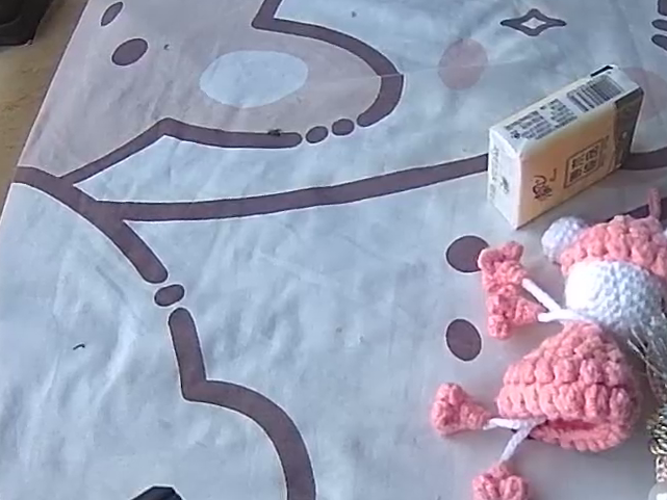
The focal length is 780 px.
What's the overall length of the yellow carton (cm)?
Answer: 8.2 centimeters
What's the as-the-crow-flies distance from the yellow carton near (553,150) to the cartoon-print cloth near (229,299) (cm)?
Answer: 16.1 centimeters
